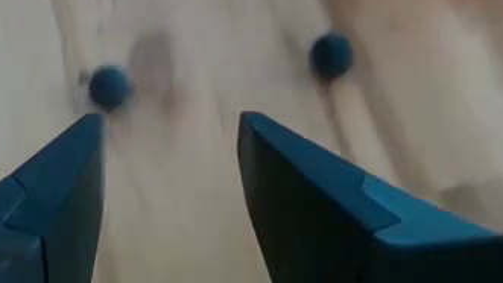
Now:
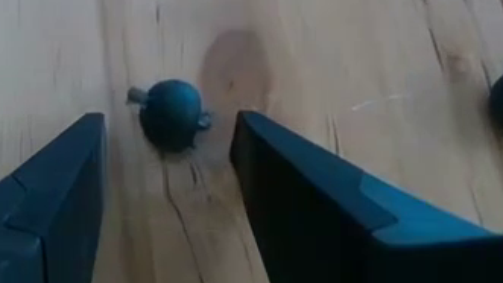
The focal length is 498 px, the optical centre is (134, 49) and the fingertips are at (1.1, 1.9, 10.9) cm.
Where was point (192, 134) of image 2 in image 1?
[124, 100]
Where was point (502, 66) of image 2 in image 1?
[316, 36]
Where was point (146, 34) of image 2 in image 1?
[92, 43]
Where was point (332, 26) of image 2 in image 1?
[212, 24]
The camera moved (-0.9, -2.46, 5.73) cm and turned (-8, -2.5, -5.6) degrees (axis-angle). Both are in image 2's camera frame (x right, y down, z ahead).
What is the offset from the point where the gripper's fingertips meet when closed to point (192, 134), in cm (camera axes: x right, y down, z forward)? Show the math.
In image 1: (124, 100)
Lens distortion: small
With the camera's turn undone = (124, 100) rotated by (8, 2.5, 5.6) degrees = (144, 30)
Shift in y = 30 − 134 = -104 px
Pixels from centre = 30 − 49 = -19 px
Depth = (focal length × move down − pixels from centre × move ahead) / shift = (498 × (-2.46) − (-19) × 5.73) / (-104) = (-1225.08 − (-108.87)) / (-104) = -1116.21 / (-104) = 10.7 cm
Right of the camera = (x − centre x) × depth / focal length = (192 − 134) × 10.7 / 498 = 1.2 cm
Down from the camera = (y − centre y) × depth / focal length = (134 − 49) × 10.7 / 498 = 1.8 cm
Offset = (right, down, depth) − fingertips = (1.2, 1.8, 10.7) − (1.1, 1.9, 10.9) = (0.1, -0.1, -0.2) cm
Between the fingers? yes
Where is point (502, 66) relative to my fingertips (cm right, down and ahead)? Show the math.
In image 1: (316, 36)
Lens distortion: small
With the camera's turn undone = (316, 36) rotated by (8, 2.5, 5.6) degrees = (347, -15)
Shift in x = 347 − 502 = -155 px
Pixels from centre = 347 − 134 = 213 px
Depth = (focal length × move right − pixels from centre × move ahead) / shift = (498 × (-0.9) − 213 × 5.73) / (-155) = (-448.2 − 1220.49) / (-155) = -1668.69 / (-155) = 10.8 cm
Right of the camera = (x − centre x) × depth / focal length = (502 − 134) × 10.8 / 498 = 8.0 cm
Down from the camera = (y − centre y) × depth / focal length = (66 − 49) × 10.8 / 498 = 0.4 cm
Offset = (right, down, depth) − fingertips = (8.0, 0.4, 10.8) − (1.1, 1.9, 10.9) = (6.9, -1.5, -0.1) cm
Between the fingers? no
